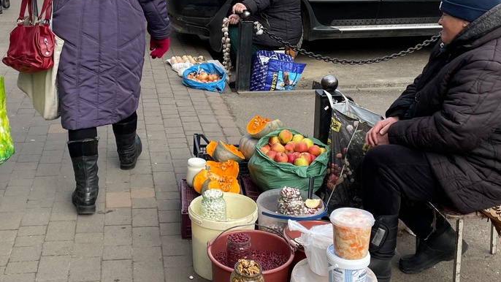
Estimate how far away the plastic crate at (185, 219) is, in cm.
357.2
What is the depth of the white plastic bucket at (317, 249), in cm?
270.1
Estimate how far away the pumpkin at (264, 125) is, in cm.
419.1
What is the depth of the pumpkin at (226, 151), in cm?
406.2
